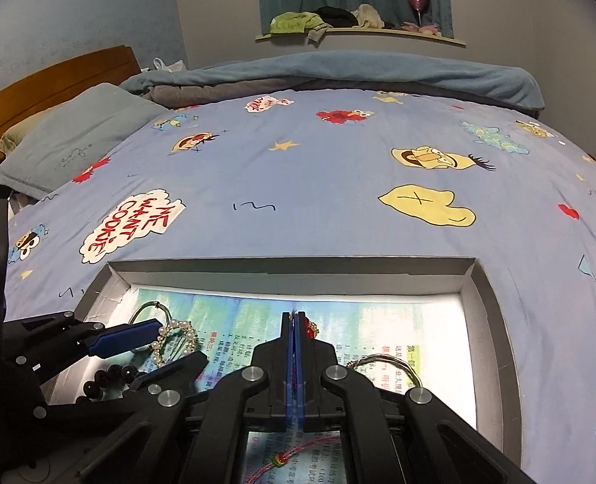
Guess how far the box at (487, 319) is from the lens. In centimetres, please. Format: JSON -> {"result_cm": 11.5}
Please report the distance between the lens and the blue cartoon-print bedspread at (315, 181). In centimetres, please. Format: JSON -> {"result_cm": 31.2}
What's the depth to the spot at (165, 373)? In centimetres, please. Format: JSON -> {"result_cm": 11.6}
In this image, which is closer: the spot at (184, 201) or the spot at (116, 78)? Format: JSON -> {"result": "spot at (184, 201)"}
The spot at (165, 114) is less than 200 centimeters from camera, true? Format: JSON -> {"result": true}
